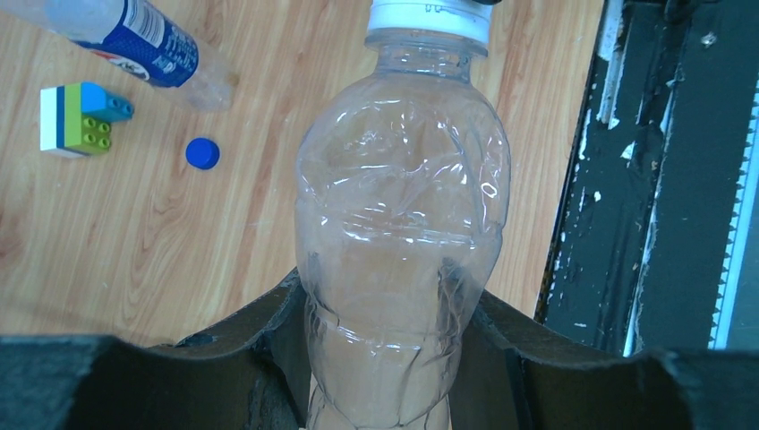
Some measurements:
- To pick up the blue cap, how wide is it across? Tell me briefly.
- Around 0.032 metres, I'd say.
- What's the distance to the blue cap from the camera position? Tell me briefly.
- Its depth is about 0.371 metres.
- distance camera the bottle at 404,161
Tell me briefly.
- Looks like 0.086 metres.
